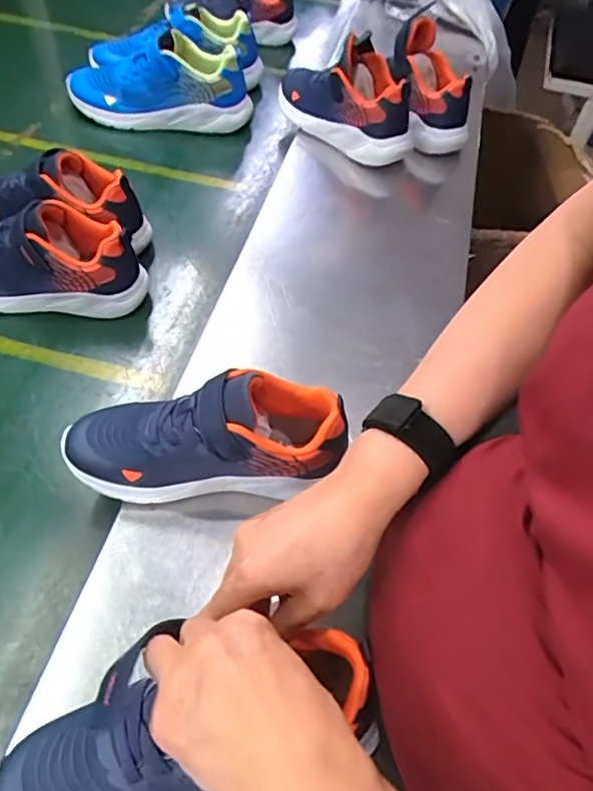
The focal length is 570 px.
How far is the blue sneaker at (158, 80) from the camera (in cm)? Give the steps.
Opposite edges: (65, 82), (247, 89)
True size across the line of sight ≈ 27.6 cm
Size in the image = √((247 - 65)² + (89 - 82)²) = 182 px
Depth = focal length · true size / size in the image = 570 · 27.6 / 182 = 86.4 cm
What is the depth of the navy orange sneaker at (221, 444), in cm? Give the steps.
Opposite edges: (60, 442), (348, 429)
True size across the line of sight ≈ 23.2 cm
Size in the image = √((348 - 60)² + (442 - 429)²) = 288 px
Depth = focal length · true size / size in the image = 570 · 23.2 / 288 = 45.9 cm
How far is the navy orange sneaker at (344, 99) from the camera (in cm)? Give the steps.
Opposite edges: (367, 32), (366, 166)
True size across the line of sight ≈ 19.1 cm
Size in the image = √((367 - 366)² + (166 - 32)²) = 134 px
Depth = focal length · true size / size in the image = 570 · 19.1 / 134 = 81.2 cm
